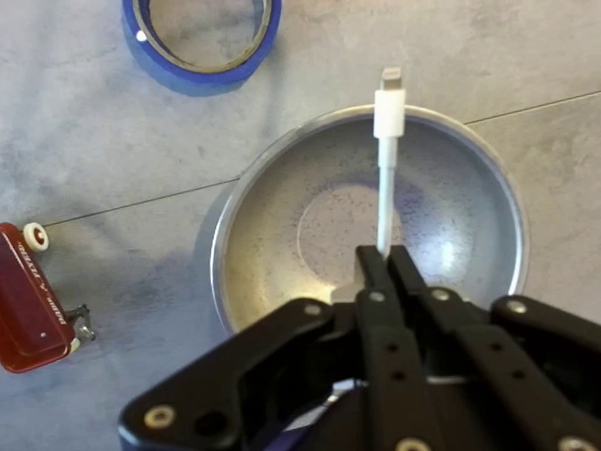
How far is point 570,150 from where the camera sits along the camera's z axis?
360 mm

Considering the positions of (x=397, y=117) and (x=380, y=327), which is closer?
(x=380, y=327)

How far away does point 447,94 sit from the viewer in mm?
339

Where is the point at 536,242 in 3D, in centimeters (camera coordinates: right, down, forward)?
(19.5, 1.4, 37.9)

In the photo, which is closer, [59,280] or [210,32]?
[210,32]

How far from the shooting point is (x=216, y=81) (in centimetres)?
29.9

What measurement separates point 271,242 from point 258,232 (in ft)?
0.067

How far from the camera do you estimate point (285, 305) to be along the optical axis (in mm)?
121

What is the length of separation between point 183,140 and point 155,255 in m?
0.089

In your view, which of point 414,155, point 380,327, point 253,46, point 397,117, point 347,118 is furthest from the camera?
point 414,155

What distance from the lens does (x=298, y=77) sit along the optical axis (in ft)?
1.063

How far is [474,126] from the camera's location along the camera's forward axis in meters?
0.347

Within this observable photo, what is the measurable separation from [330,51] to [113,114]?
0.513ft

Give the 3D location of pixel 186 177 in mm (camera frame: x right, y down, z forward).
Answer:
(-83, -35, 333)

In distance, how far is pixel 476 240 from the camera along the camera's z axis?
33.4 centimetres

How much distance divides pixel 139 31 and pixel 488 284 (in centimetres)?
28.7

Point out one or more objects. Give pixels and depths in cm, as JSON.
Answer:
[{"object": "bowl", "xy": [270, 232], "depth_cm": 34.0}, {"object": "tabletop", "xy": [101, 119], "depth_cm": 31.6}]

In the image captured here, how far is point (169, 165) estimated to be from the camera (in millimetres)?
330
